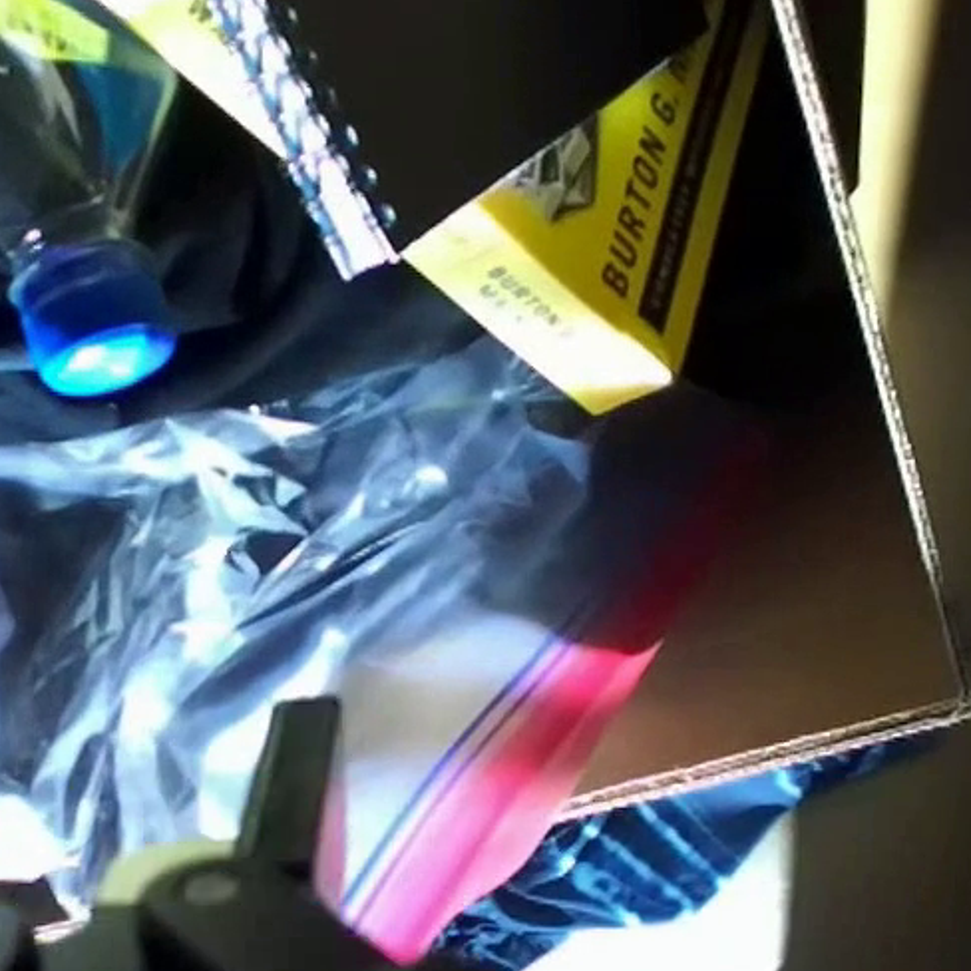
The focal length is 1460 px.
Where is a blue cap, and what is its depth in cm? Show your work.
Pixel: (88, 297)
Edges: (73, 250), (117, 391)
Size in pixels = sqrt((117 - 73)**2 + (391 - 250)**2) = 148 px
Physical size ~ 3.2 cm
Depth = focal length * physical size / size in pixels = 1460 * 3.2 / 148 = 31.6 cm
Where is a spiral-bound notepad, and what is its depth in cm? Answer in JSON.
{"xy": [450, 12], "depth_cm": 33.4}
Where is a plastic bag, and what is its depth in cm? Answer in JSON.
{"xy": [379, 546], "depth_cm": 40.7}
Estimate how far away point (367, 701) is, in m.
0.399
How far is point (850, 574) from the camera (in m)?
0.413
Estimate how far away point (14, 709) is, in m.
0.396
